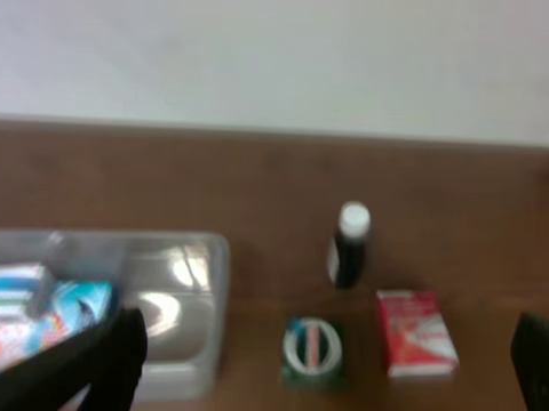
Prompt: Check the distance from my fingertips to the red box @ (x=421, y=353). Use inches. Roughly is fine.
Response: 12 inches.

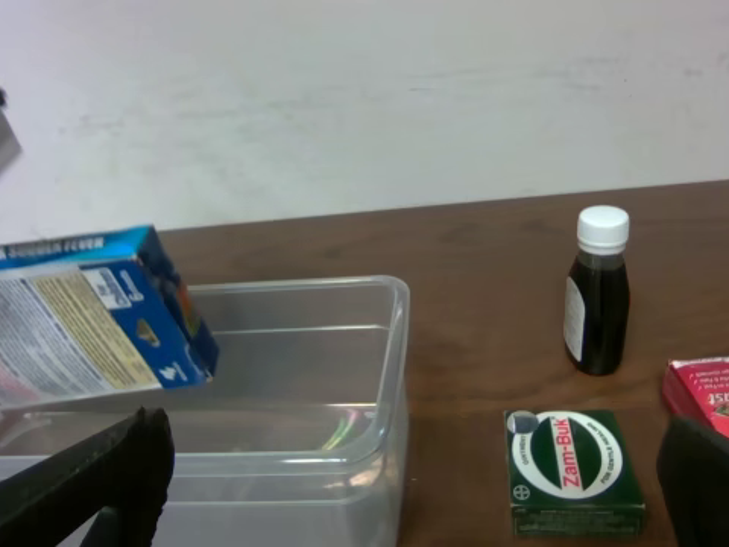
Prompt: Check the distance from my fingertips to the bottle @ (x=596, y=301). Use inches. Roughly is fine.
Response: 10 inches.

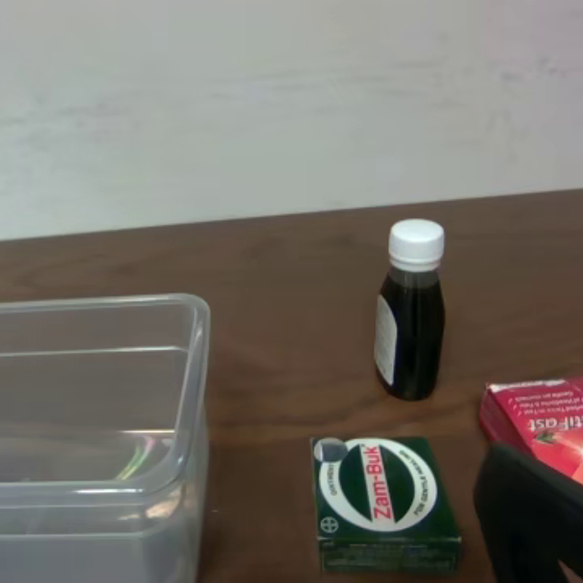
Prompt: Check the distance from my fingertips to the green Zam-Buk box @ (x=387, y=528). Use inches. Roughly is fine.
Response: 7 inches.

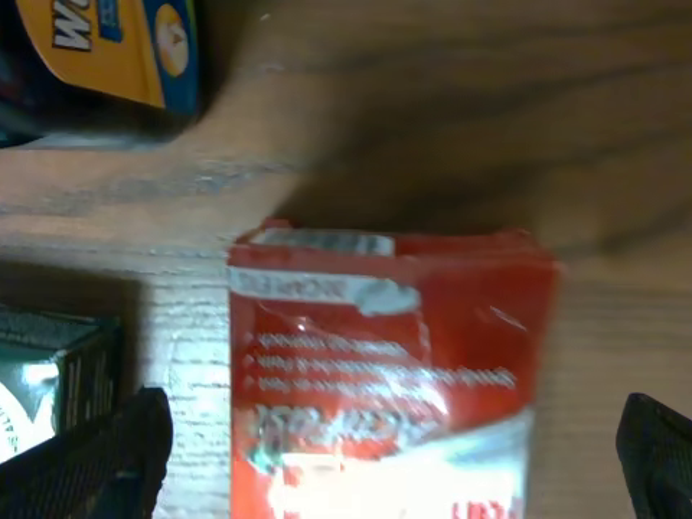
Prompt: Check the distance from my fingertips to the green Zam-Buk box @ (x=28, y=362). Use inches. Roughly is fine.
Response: 4 inches.

